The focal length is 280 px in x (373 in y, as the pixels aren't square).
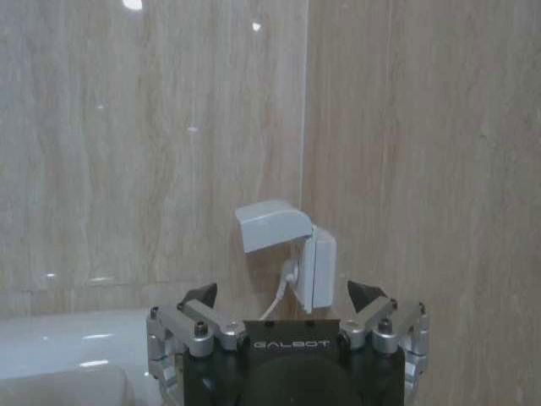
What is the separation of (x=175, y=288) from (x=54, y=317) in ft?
0.588

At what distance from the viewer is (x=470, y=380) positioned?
0.226 meters

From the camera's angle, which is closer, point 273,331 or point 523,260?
point 273,331

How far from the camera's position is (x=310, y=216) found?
1.757ft

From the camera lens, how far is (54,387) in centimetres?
27.7

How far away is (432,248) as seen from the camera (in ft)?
0.868

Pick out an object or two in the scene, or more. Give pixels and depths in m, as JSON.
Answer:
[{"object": "wall socket box", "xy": [323, 269], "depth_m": 0.441}]

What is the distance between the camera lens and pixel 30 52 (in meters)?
0.440

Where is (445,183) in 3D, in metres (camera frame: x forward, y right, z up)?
(0.252, 0.159, 0.017)

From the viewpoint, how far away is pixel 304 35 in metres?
0.573

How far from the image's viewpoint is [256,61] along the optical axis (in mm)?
546

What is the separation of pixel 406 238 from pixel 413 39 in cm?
16.1

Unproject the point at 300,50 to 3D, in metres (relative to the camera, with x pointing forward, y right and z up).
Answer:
(0.573, 0.057, 0.248)

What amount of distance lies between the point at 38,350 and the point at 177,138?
30.7 centimetres

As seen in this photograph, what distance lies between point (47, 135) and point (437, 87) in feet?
1.843

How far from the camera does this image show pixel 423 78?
27.7 cm

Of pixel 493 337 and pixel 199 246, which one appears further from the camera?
pixel 199 246
